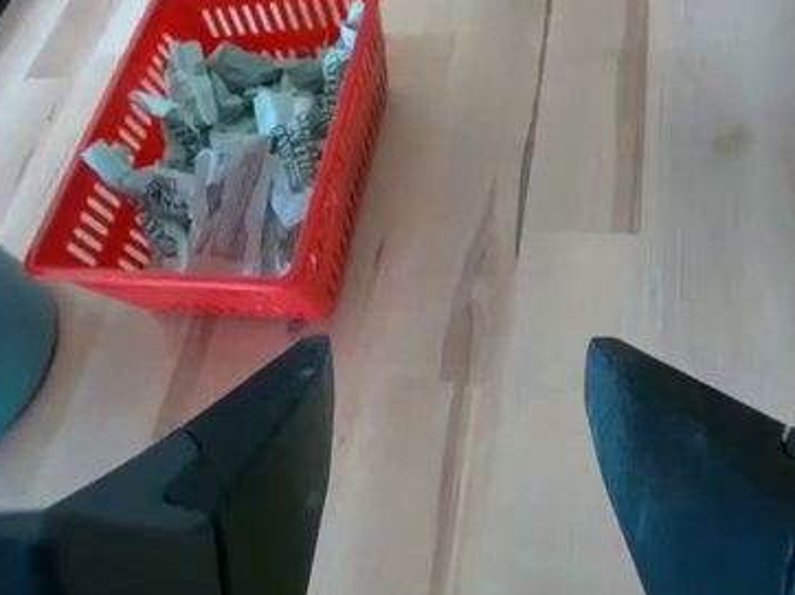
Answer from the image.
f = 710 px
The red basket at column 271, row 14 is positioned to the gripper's left.
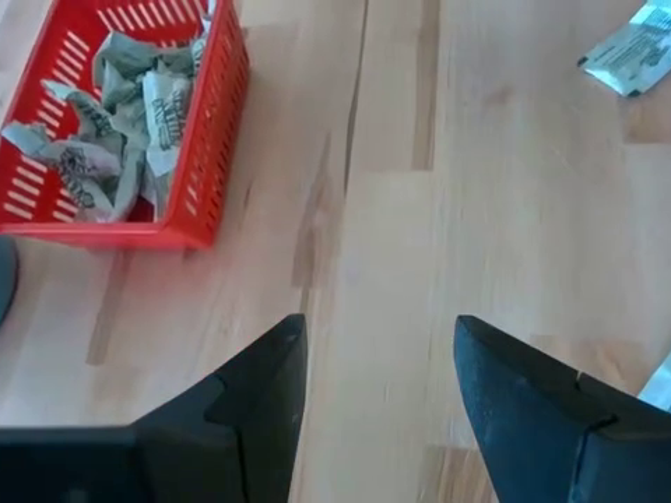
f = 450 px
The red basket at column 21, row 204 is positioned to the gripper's left.
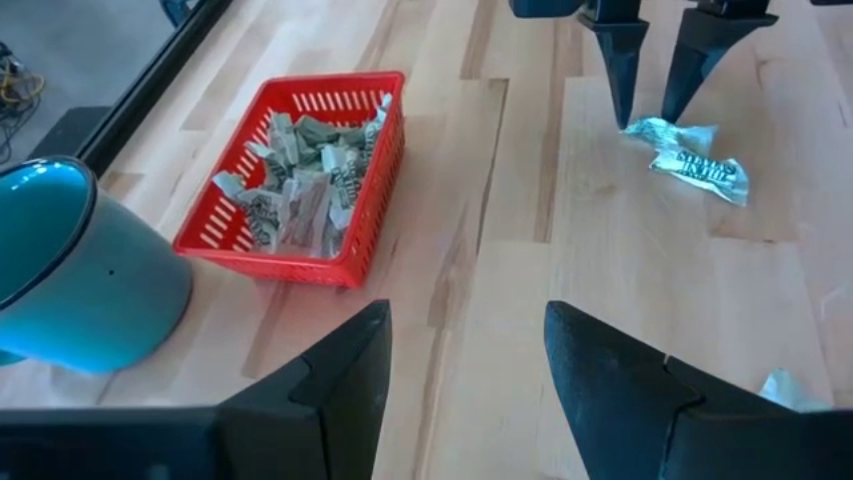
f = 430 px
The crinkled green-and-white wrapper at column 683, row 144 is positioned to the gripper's right.
